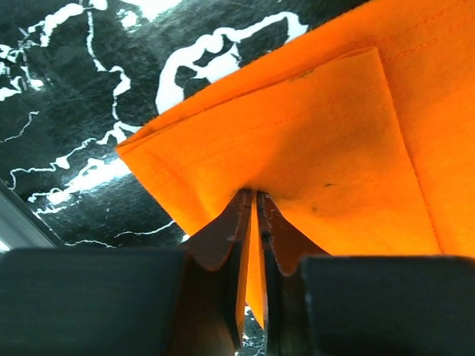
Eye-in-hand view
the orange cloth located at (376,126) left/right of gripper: right
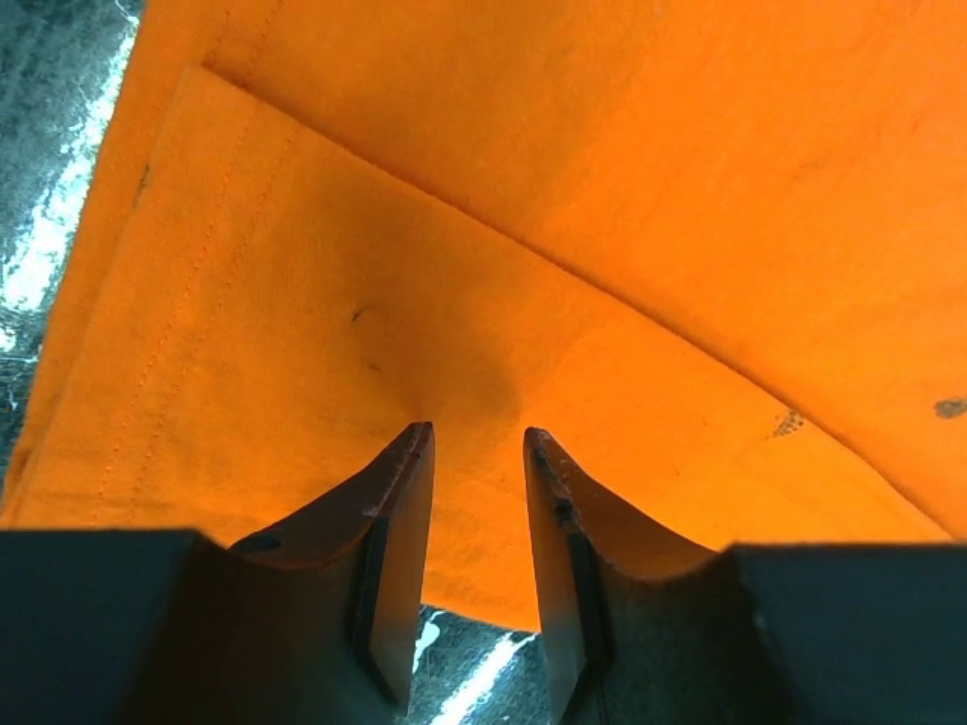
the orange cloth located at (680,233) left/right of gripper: right
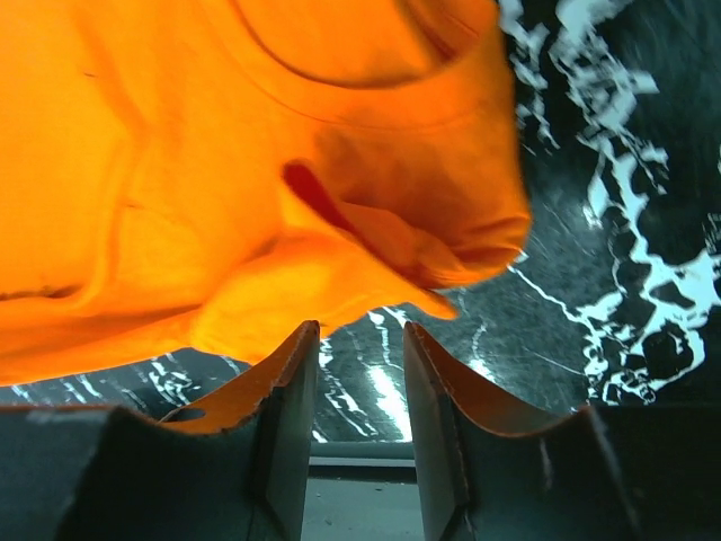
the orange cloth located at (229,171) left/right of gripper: left
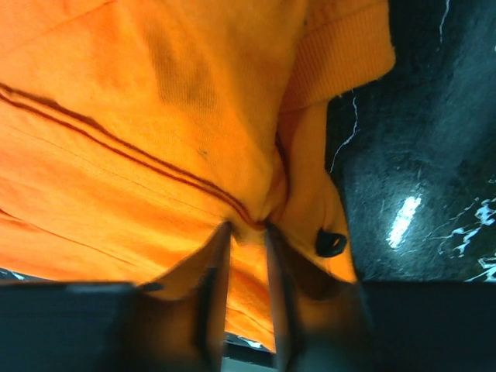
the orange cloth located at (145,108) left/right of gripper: left
